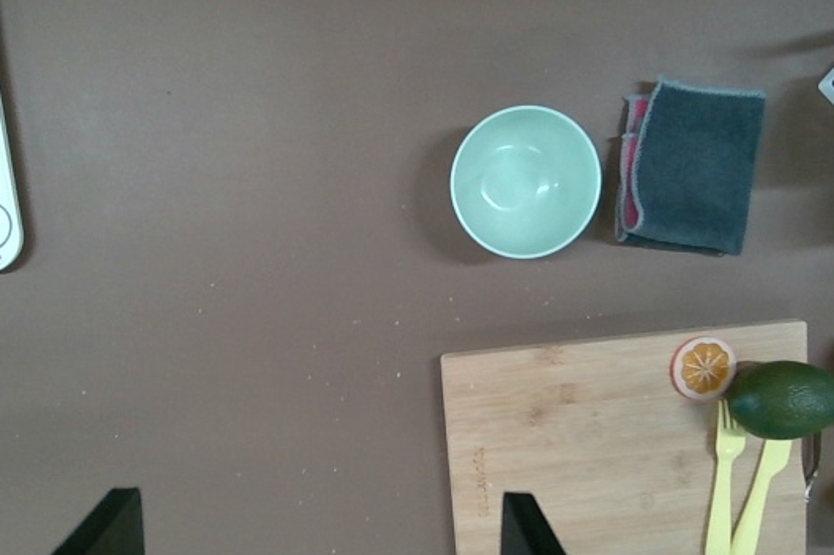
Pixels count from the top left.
The gripper tips — how far from the cutting board at pixel (x=582, y=424)? In millimetres, please. Just the number.
=> 445
